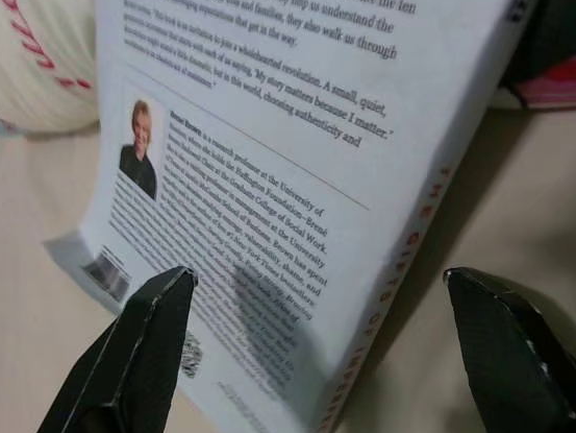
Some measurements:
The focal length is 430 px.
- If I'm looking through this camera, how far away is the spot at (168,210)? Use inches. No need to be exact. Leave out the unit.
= 6
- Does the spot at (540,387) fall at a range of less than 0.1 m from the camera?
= yep
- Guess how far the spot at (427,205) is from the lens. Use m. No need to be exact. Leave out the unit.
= 0.09
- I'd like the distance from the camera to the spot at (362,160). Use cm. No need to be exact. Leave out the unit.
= 9
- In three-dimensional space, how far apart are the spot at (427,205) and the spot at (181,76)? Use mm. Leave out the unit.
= 92
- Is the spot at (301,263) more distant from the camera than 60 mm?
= yep
